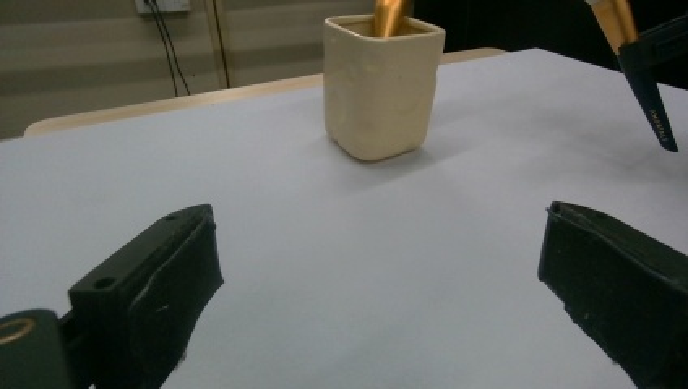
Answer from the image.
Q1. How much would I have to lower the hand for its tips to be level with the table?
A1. Roughly 9.8 cm

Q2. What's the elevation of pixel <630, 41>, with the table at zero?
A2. Roughly 10.7 cm

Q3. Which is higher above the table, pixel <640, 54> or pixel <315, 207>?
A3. Pixel <640, 54>

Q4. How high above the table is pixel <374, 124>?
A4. Roughly 4.2 cm

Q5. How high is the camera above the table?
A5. Roughly 17.2 cm

